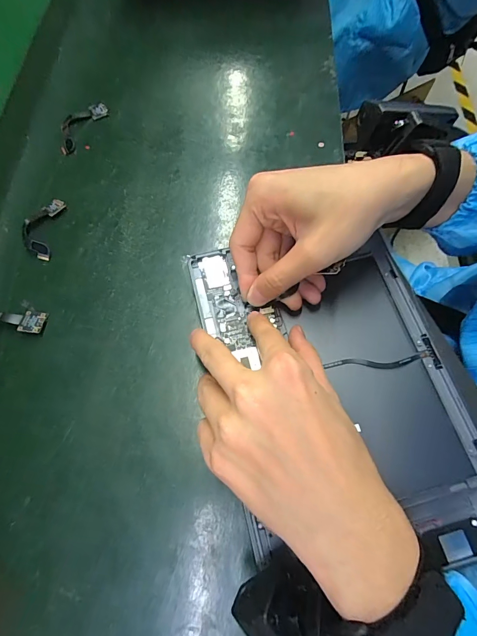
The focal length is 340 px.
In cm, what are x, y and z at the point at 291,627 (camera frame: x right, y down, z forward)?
(2.5, 14.9, 16.4)

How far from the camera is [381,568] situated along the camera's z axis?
152 mm

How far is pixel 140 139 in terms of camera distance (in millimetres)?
383

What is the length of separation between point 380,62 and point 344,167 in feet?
2.502

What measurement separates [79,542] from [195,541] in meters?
0.080

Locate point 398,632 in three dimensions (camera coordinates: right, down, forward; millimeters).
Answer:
(69, 135, 147)

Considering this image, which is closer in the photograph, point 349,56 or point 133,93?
point 133,93

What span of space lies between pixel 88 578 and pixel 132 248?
0.261 m

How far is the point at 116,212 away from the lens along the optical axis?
34.6cm

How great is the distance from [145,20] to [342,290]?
0.465 m

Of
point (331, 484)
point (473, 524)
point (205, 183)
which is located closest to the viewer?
point (331, 484)

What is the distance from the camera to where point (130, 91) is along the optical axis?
410 millimetres

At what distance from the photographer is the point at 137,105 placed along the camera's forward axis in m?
0.406

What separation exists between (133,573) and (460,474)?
0.229 metres

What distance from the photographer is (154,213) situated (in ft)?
1.128

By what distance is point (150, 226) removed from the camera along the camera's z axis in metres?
0.339

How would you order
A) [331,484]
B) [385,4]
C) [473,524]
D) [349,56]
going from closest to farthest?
[331,484]
[473,524]
[385,4]
[349,56]

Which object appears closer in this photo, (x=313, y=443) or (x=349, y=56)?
(x=313, y=443)

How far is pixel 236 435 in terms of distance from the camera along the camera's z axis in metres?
0.178

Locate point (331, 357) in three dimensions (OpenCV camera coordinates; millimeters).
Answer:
(72, 30, 262)

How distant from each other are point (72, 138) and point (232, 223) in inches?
8.34

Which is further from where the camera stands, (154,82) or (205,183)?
(154,82)

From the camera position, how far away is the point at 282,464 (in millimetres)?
169
